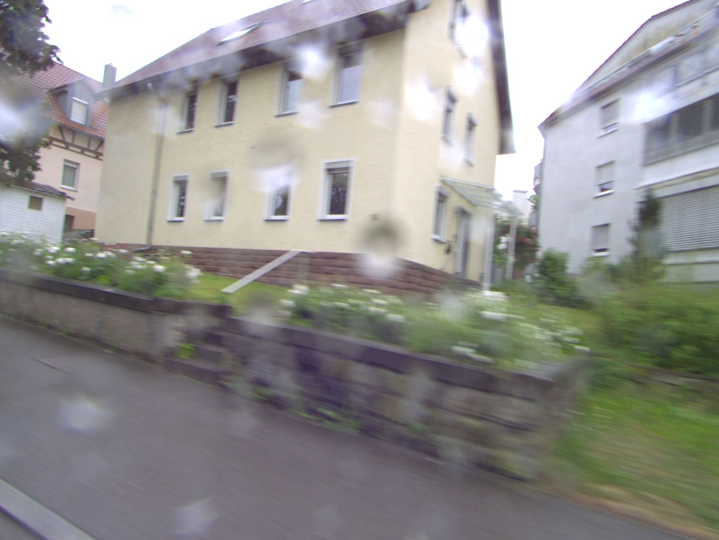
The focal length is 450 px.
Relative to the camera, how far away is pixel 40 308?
280 inches

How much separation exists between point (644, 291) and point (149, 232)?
47.1 ft

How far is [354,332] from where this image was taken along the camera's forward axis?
4.83 meters

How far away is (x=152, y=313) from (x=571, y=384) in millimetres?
5098

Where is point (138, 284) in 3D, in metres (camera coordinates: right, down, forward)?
(-3.14, 0.20, 6.33)

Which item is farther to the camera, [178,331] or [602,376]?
[602,376]

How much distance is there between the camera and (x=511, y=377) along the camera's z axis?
3.71 m

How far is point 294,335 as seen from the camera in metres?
4.74

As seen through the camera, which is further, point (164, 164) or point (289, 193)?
point (164, 164)

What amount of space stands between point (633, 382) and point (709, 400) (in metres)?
1.01

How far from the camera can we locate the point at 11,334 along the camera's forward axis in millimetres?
6494

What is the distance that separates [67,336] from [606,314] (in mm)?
9032

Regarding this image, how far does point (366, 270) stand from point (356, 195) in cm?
184

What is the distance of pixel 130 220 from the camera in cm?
1583

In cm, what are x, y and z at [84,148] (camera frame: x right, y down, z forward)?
(-1424, -603, 2309)

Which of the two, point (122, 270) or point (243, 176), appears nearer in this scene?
point (122, 270)

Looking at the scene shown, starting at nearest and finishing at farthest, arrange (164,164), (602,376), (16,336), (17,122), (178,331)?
(178,331) < (16,336) < (602,376) < (17,122) < (164,164)

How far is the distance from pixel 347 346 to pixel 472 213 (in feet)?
40.7

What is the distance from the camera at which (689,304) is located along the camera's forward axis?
7.72m

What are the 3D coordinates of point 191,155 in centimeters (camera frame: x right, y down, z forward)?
(-553, -361, 1479)

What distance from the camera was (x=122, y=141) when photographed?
16.5 m

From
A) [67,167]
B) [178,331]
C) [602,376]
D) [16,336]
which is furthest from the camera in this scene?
[67,167]

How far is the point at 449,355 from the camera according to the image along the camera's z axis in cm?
435
